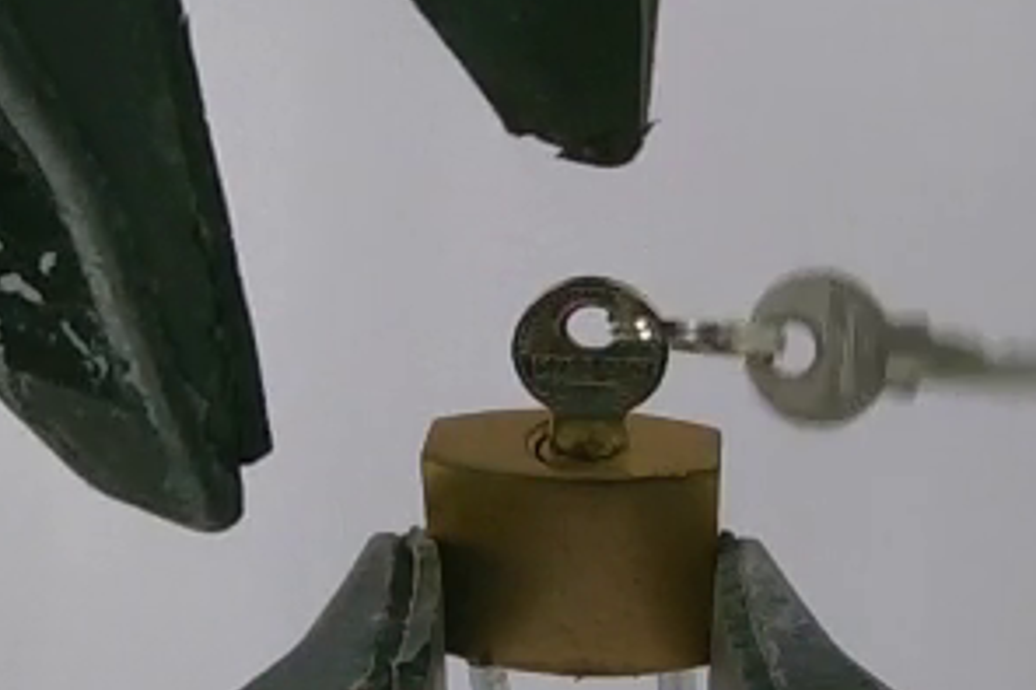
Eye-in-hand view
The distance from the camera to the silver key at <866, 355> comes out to 14 centimeters.
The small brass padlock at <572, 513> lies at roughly 13 centimeters from the camera.
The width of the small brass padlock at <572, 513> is 3 centimeters.
